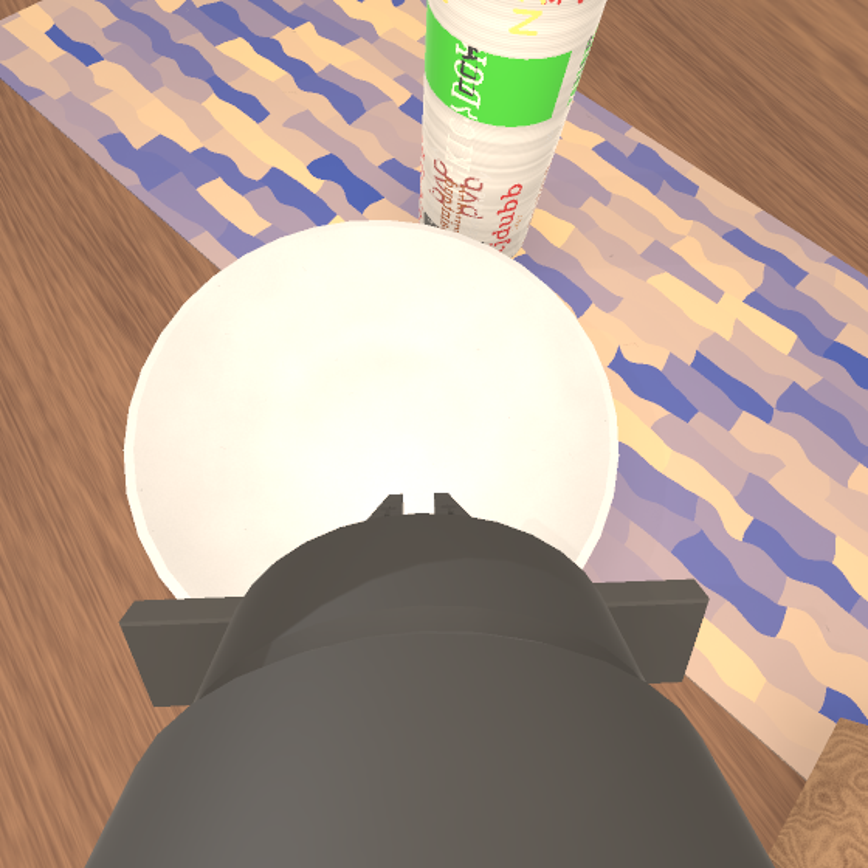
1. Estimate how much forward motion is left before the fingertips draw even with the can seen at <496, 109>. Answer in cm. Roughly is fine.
6 centimetres
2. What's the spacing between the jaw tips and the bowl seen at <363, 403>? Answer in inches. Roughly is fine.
3 inches
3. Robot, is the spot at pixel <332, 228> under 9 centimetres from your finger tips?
no
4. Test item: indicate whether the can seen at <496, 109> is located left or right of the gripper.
right
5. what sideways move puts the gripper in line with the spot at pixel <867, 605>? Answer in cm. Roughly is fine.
right: 18 centimetres
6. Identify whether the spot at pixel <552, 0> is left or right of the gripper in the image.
right
